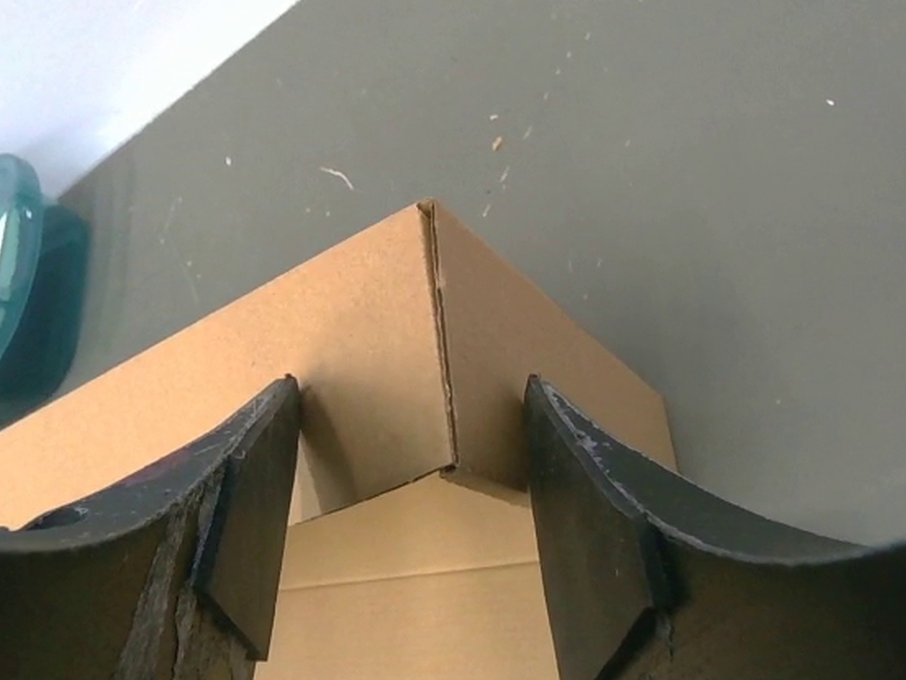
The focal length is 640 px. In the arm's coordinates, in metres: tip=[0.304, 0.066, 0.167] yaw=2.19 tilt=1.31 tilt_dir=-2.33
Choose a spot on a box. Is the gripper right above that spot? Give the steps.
Box: at (412, 338)
Spot straight below the gripper: (416, 394)
Offset right in the picture ≈ 0.010 m
Offset up in the picture ≈ 0.007 m
Picture right, in the arm's axes = (cos(yaw), sin(yaw)) = (cos(2.19), sin(2.19)) = (-0.580, 0.814)
Picture up, in the arm's axes = (-sin(yaw), cos(yaw)) = (-0.814, -0.580)
Move = offset right × picture right + offset up × picture up = 0.010 × (-0.580, 0.814) + 0.007 × (-0.814, -0.580) = (-0.011, 0.004) m
Goal = tip + move = (0.304, 0.066) + (-0.011, 0.004) = (0.293, 0.070) m
Length of the move = √((-0.011)² + 0.004²) = 0.012 m
Lined up (within 0.02 m)? 0.012 < 0.02, so yes
